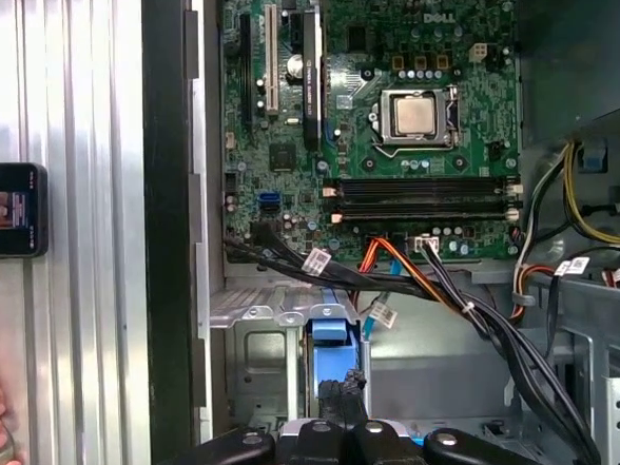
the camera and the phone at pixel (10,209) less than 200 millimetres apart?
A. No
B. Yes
A
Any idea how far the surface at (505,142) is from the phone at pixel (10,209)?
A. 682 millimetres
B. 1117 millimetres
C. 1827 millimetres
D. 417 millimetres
D
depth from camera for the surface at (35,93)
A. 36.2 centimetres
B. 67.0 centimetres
A
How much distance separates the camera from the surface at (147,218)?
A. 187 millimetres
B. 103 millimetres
A
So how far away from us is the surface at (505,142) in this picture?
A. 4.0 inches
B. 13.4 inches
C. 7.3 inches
B
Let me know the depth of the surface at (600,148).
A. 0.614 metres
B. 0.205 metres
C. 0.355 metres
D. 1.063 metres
C
